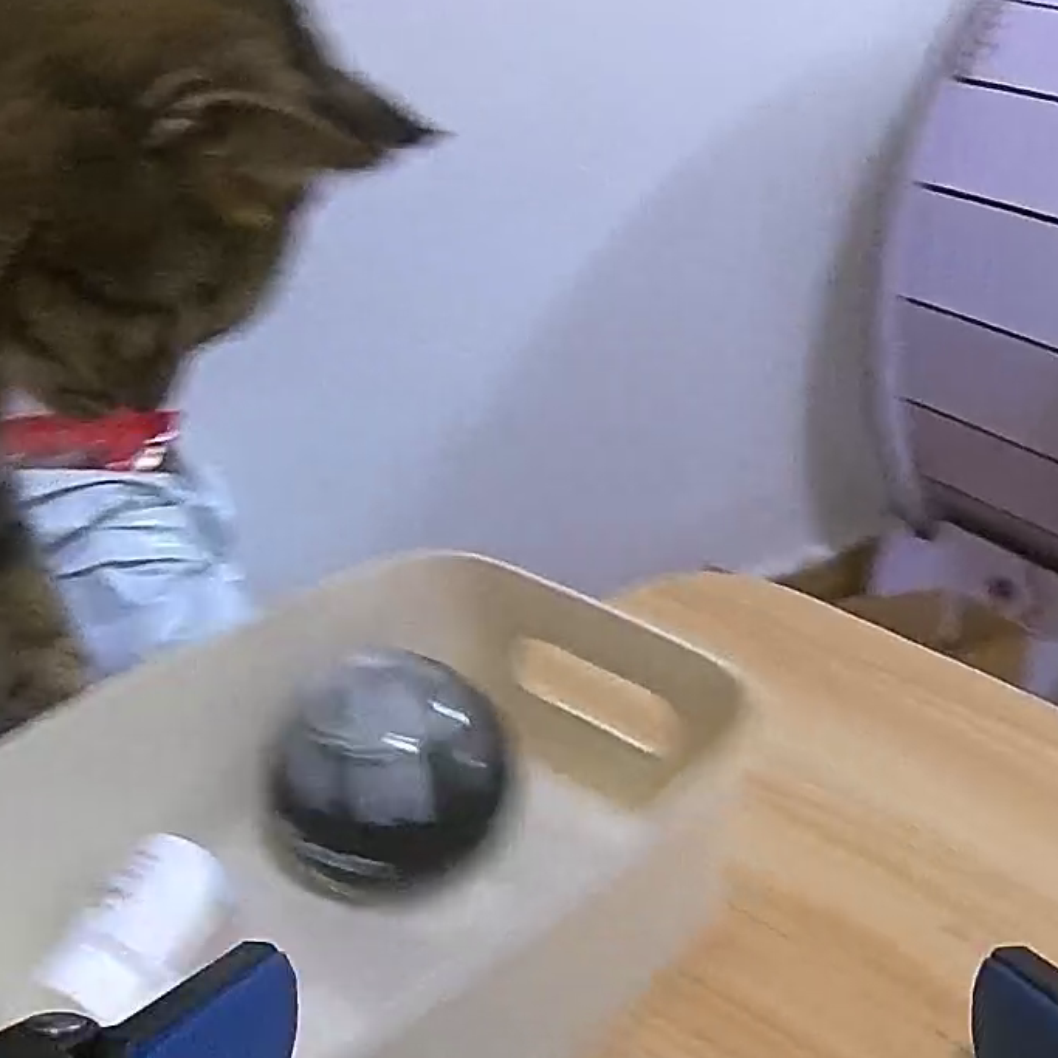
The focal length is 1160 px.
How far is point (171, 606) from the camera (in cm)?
71.1
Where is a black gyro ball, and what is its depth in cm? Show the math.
Position in the image: (389, 753)
Opposite edges: (390, 649), (390, 893)
Apparent span = 893 - 649 = 244 px
Real span ≈ 6.9 cm
Depth = focal length · real span / apparent span = 1160 · 6.9 / 244 = 32.8 cm
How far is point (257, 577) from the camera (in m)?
0.911
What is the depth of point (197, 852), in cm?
29.6
